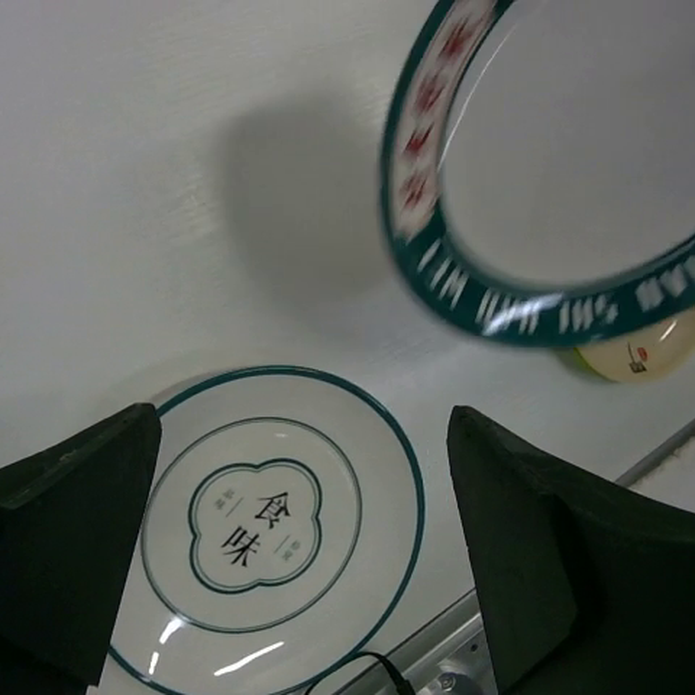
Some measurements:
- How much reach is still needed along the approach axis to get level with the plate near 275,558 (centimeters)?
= 3.7
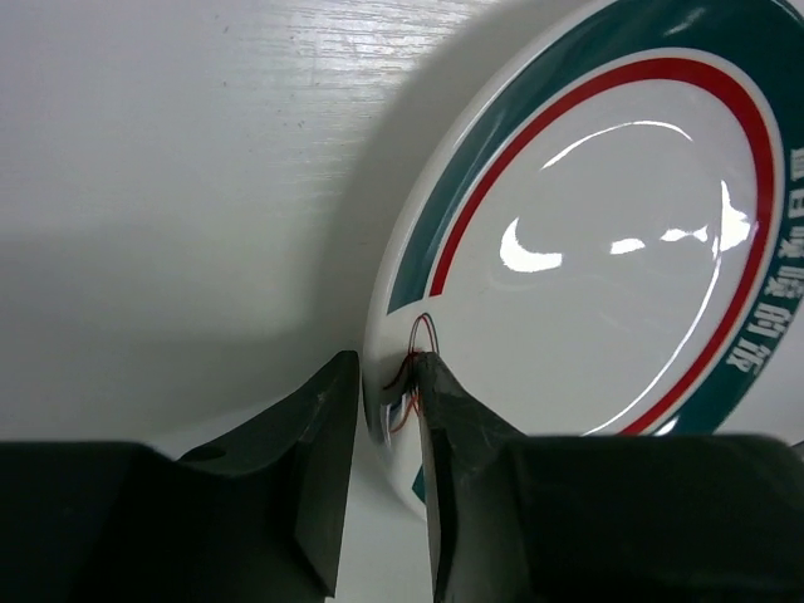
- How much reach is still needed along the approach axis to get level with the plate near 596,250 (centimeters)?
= 3.6
